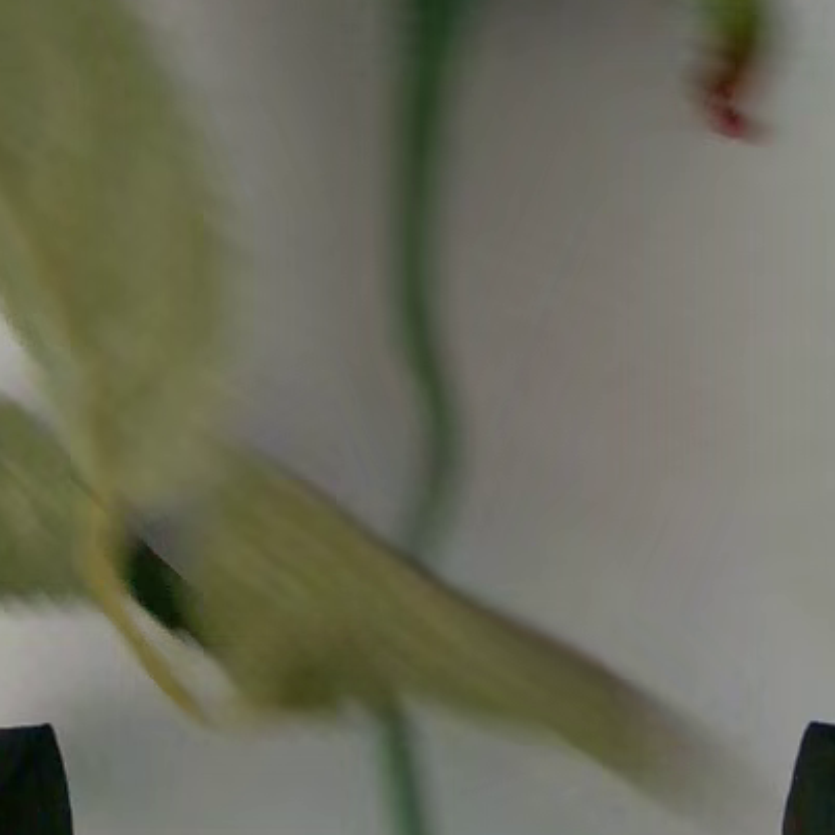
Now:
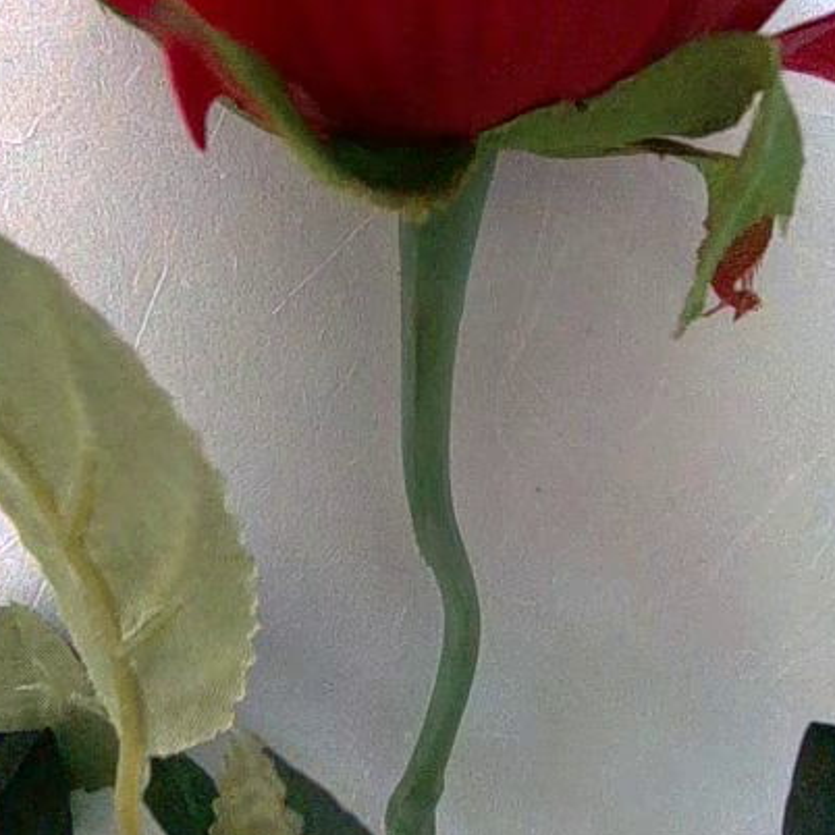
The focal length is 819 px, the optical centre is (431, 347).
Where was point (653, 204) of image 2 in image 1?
[652, 40]
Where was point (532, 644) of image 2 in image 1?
[510, 484]
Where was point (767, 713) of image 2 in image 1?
[739, 568]
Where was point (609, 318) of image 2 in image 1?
[602, 155]
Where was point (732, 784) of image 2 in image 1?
[700, 636]
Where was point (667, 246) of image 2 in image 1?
[664, 84]
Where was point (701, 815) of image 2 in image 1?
[668, 665]
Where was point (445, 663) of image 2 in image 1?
[422, 497]
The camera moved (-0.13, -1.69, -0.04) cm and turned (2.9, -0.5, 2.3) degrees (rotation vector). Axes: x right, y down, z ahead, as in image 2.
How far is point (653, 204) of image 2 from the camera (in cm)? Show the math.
In image 1: (652, 40)
Lens distortion: small
Corrected for the turn = (652, 40) rotated by (-2.9, 0.5, -2.3) degrees = (644, 77)
Shift in y = 77 - 204 = -127 px
Pixels from centre = 77 - 347 = -270 px
Depth = (focal length · move down - pixels from centre · move ahead) / shift = (819 · (-1.69) - (-270) · (-0.04)) / (-127) = (-1384.11 - 10.8) / (-127) = -1394.91 / (-127) = 11.0 cm
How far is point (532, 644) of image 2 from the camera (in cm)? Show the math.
In image 1: (510, 484)
Lens distortion: small
Corrected for the turn = (510, 484) rotated by (-2.9, 0.5, -2.3) degrees = (524, 524)
Shift in y = 524 - 644 = -120 px
Pixels from centre = 524 - 347 = 177 px
Depth = (focal length · move down - pixels from centre · move ahead) / shift = (819 · (-1.69) - 177 · (-0.04)) / (-120) = (-1384.11 - (-7.08)) / (-120) = -1377.03 / (-120) = 11.5 cm
